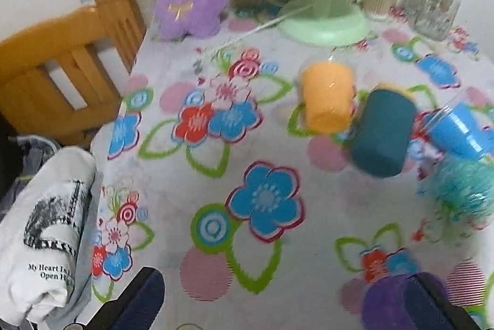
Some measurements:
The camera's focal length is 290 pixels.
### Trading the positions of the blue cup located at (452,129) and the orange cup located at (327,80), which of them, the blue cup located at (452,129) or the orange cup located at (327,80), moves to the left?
the blue cup

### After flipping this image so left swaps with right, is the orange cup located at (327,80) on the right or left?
left

